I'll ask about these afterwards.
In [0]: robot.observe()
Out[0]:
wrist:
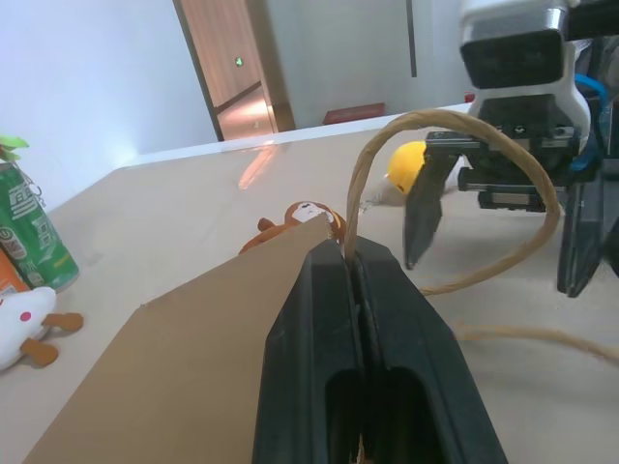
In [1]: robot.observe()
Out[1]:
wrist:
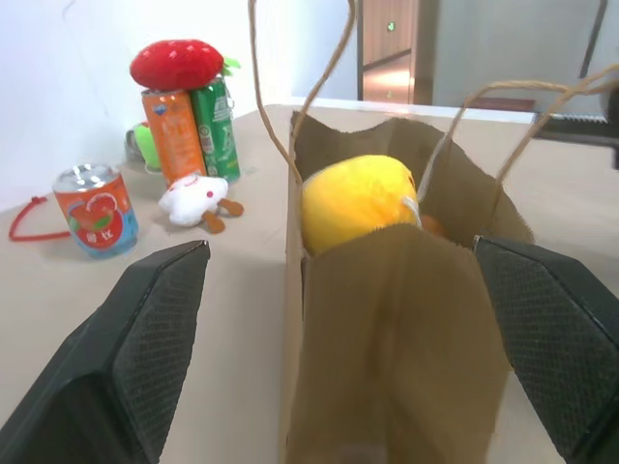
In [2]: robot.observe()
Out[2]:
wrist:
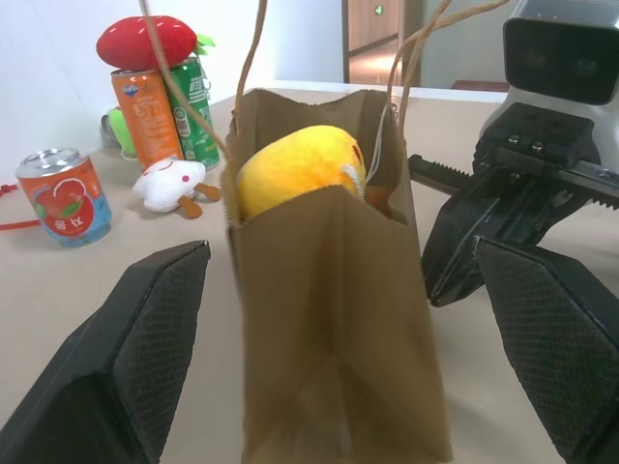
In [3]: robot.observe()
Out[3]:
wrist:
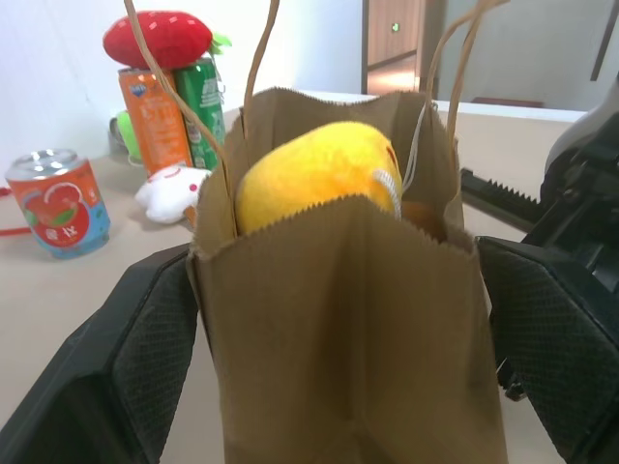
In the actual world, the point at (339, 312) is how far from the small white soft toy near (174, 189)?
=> Just about 33.1 centimeters.
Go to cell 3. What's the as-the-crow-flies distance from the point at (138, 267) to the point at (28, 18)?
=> About 58.6 centimeters.
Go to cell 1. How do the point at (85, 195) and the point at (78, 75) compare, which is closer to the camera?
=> the point at (85, 195)
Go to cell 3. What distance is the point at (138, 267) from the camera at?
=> The camera is 7.5 centimeters from the point at (138, 267).
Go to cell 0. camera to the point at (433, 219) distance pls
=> I'd estimate 21.5 centimeters.
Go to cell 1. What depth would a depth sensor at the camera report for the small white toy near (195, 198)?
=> Somewhere near 43.4 centimeters.
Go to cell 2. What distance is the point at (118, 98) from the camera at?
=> It's 43.8 centimeters away.
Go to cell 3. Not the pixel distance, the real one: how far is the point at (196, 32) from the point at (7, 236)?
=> It comes to 29.0 centimeters.
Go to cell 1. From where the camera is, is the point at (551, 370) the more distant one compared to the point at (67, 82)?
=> Nope.
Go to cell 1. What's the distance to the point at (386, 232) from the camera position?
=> Approximately 12.3 centimeters.
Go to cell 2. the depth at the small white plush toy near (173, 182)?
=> Approximately 41.7 centimeters.
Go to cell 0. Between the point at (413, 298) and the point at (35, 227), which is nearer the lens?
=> The point at (413, 298) is closest.
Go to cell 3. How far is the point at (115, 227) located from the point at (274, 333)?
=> The distance is about 36.4 centimeters.
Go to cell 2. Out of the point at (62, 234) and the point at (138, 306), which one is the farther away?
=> The point at (62, 234), by depth.
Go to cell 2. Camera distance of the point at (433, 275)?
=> 15.1 centimeters.
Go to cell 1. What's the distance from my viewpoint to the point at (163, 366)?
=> 7.1 centimeters from the camera.
